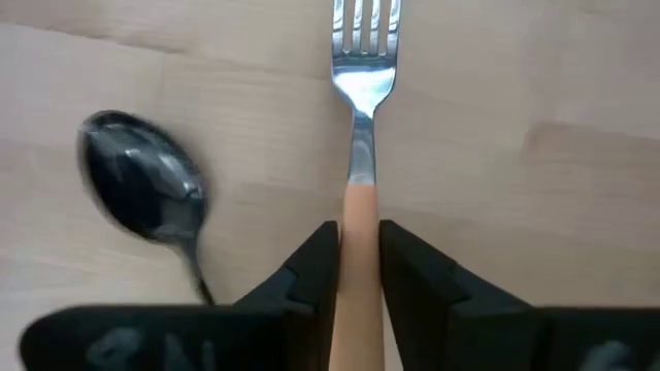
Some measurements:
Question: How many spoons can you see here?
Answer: There is one spoon.

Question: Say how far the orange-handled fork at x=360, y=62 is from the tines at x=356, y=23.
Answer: 0.016 m

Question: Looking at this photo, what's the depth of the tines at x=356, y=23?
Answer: 0.126 m

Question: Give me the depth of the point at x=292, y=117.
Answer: 0.136 m

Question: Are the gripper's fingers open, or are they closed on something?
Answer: The gripper is closed around the handle of a fork.

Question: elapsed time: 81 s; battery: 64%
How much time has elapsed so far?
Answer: 81 seconds

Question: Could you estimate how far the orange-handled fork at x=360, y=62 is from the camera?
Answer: 0.124 m

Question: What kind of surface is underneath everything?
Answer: It is a pale, light-brown surface that looks like wood.

